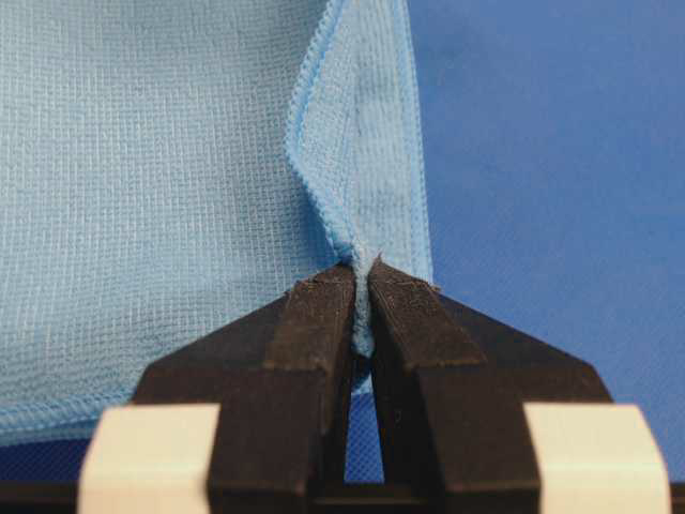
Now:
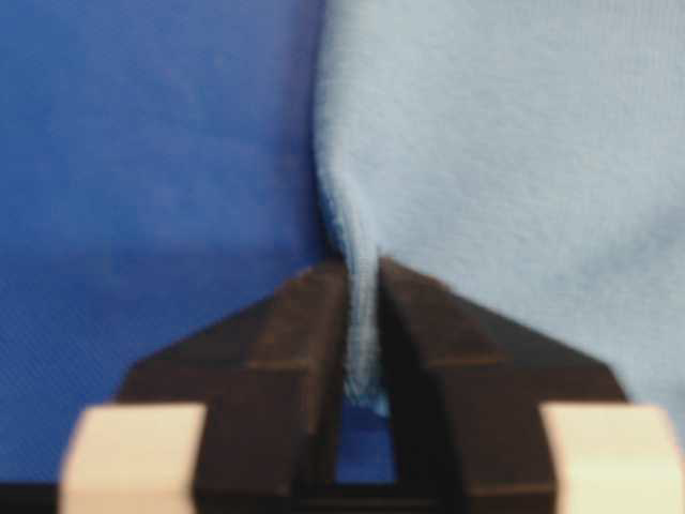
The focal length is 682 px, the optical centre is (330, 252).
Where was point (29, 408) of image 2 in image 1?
out of view
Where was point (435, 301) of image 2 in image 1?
on the gripper
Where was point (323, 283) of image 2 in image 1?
on the gripper
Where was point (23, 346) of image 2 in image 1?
out of view
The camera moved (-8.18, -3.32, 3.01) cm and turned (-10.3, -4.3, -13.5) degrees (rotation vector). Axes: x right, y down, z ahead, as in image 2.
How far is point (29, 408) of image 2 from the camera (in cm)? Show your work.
In image 1: out of view, so can't triangulate
Estimated depth ≈ 14.7 cm
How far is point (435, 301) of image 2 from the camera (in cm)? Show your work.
In image 1: it moves with the camera, so can't triangulate
Estimated depth ≈ 11.1 cm
